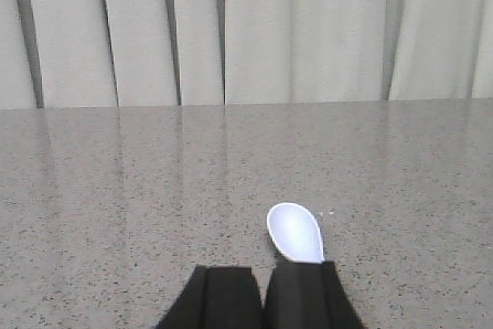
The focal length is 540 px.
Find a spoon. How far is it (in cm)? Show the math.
Location: (293, 230)
Edge pixels: (273, 239), (319, 228)
Span in pixels = √((319 − 273)² + (239 − 228)²) = 47 px
True span ≈ 3.4 cm
Depth = focal length × true span / span in pixels = 540 × 3.4 / 47 = 39.1 cm
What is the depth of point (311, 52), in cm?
75.9
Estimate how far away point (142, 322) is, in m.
0.312
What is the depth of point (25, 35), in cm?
70.2
